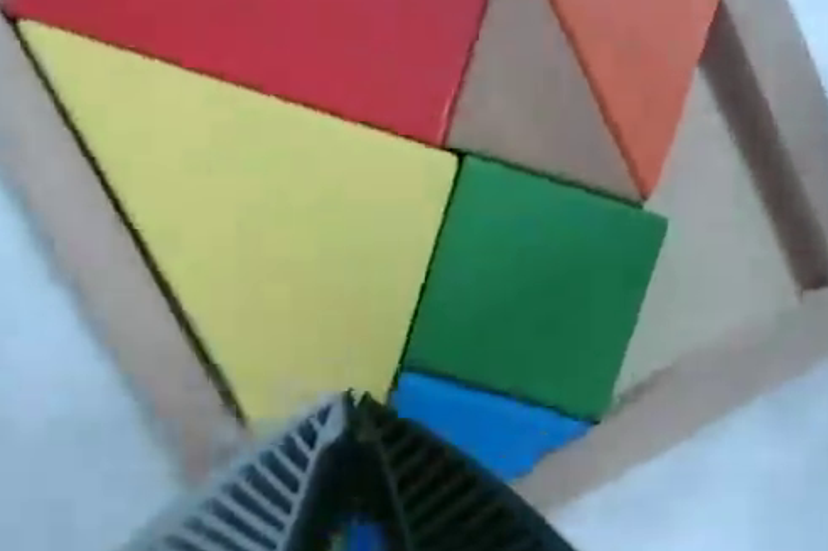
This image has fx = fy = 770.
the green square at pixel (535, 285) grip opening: 3 cm.
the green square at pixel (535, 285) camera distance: 12 cm.
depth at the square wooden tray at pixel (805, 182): 12 cm.
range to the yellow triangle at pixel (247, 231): 11 cm.
